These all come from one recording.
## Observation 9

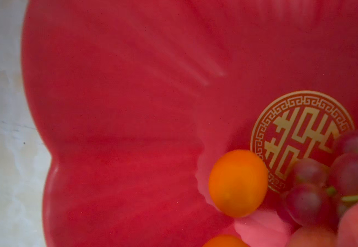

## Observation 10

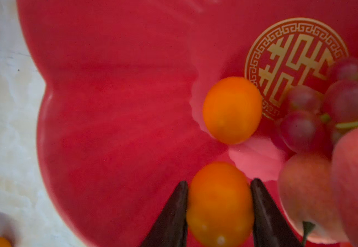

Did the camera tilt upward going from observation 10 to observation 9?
Yes
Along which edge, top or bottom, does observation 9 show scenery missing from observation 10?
Top
